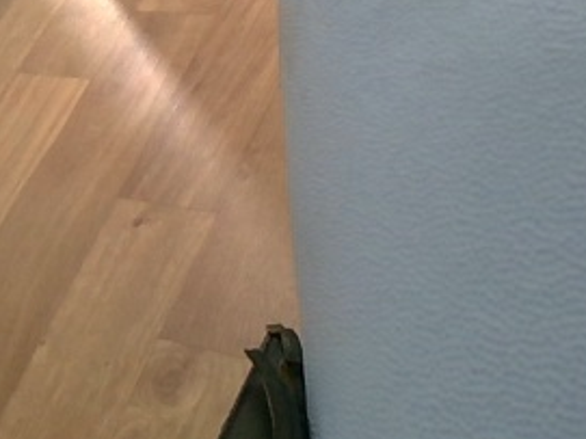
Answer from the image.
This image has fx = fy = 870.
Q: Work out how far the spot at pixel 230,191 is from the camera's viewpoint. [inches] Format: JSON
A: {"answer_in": 32.5}
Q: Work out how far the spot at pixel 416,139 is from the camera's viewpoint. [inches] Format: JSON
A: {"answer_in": 2.7}
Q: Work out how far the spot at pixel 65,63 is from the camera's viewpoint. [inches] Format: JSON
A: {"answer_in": 40.7}
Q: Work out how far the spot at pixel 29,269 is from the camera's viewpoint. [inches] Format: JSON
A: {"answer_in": 33.5}
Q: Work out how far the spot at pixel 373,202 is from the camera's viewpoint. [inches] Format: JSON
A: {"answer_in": 2.8}
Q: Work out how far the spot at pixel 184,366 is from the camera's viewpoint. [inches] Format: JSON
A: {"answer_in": 28.9}
